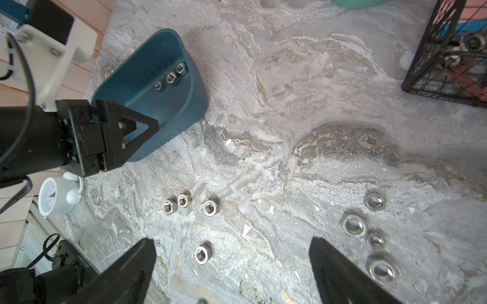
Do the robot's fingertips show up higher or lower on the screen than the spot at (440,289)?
The robot's fingertips are higher in the frame.
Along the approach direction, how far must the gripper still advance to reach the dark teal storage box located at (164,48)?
Around 12.2 in forward.
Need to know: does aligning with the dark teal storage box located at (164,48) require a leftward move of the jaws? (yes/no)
yes
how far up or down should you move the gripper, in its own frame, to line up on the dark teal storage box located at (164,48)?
Shift 4.2 in up.
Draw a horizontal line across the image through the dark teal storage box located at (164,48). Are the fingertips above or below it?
The fingertips appear below the dark teal storage box located at (164,48) in the image.
